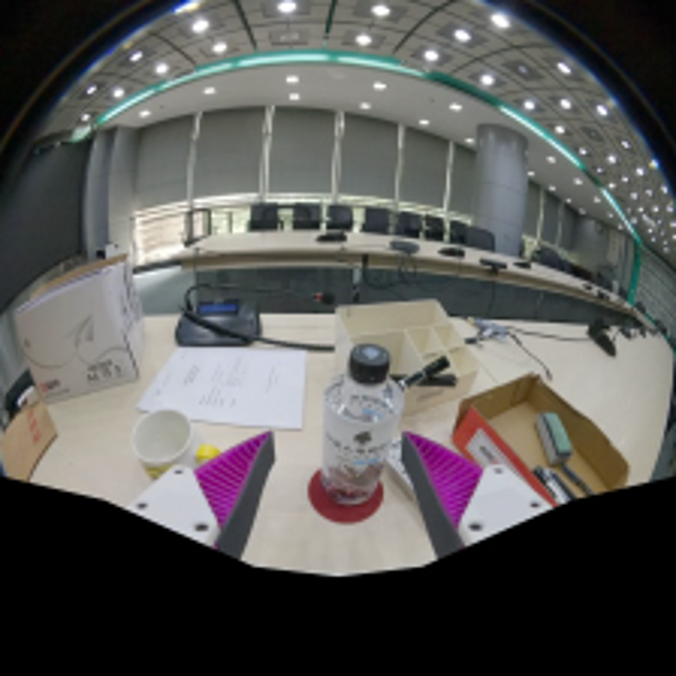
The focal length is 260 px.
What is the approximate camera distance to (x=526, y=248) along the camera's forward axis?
19.033 feet

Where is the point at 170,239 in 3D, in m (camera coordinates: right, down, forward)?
(-3.230, -1.846, 4.015)

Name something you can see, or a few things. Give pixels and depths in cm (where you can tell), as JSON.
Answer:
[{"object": "white cup", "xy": [161, 442], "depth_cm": 24.4}, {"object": "clear plastic water bottle", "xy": [360, 427]}]

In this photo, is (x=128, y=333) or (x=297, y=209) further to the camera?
(x=297, y=209)

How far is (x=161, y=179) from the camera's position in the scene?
3.355m

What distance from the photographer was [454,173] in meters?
4.957

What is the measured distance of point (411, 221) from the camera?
16.273ft

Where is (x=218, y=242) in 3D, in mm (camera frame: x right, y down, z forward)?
(-941, -729, 1809)

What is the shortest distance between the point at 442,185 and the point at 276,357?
632.0 centimetres

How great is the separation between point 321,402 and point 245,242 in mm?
1713

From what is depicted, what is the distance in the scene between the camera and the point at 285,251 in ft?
5.189

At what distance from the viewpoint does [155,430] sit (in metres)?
0.240

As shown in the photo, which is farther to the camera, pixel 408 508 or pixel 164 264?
pixel 164 264

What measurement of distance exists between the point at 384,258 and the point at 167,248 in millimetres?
4506

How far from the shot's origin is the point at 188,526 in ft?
0.180

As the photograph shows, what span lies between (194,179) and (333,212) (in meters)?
2.777

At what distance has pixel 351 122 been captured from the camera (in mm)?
3928

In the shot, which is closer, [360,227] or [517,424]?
[517,424]
